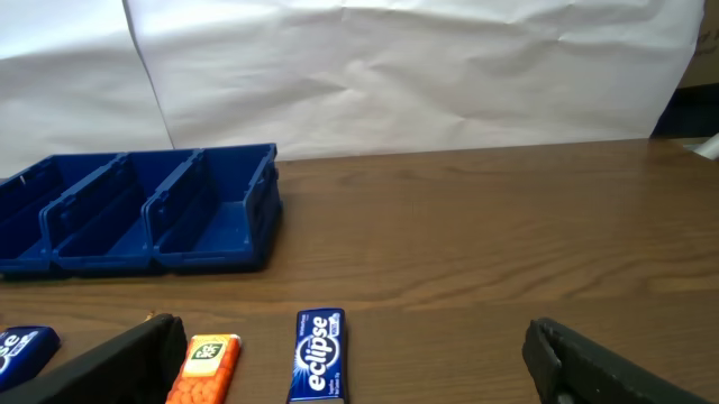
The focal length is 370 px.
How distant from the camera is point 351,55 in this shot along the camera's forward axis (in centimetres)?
53.5

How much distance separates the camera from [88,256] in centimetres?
38.6

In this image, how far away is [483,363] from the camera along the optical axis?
272mm

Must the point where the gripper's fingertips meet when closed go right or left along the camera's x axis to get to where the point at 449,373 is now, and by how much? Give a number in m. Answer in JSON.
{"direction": "right", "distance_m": 0.067}

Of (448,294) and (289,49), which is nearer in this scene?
(448,294)

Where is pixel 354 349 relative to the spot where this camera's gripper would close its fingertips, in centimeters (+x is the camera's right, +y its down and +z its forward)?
(-0.3, 8.3, 19.0)

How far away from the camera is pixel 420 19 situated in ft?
1.691

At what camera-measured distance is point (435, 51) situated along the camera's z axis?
538 millimetres

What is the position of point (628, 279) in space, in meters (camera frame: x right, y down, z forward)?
(0.251, 0.069, 0.338)

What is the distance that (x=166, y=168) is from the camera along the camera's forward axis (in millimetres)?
478

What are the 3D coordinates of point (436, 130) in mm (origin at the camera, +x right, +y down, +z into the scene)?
(130, -123, 603)

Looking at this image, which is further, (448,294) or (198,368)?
(448,294)

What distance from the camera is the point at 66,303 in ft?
1.156

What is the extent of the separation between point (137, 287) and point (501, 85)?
559 mm

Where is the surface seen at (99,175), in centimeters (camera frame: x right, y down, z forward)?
(-29.1, -3.4, 41.2)

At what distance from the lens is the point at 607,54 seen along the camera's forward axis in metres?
0.554

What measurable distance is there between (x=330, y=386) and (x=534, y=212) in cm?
32.9

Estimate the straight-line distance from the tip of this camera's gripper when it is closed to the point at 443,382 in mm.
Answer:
197

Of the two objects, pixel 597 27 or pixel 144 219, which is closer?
pixel 144 219

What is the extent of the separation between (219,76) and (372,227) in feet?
1.073

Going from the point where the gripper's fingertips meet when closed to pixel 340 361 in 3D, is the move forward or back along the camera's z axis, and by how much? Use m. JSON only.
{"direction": "forward", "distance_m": 0.153}

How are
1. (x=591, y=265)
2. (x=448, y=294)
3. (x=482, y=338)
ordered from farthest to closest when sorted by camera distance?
(x=591, y=265) → (x=448, y=294) → (x=482, y=338)

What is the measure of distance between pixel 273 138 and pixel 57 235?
1.045 ft

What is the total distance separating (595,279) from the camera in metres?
0.340

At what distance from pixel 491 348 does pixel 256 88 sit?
0.470 meters

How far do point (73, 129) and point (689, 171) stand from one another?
0.921m

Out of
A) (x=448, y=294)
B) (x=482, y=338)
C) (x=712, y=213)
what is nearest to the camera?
(x=482, y=338)
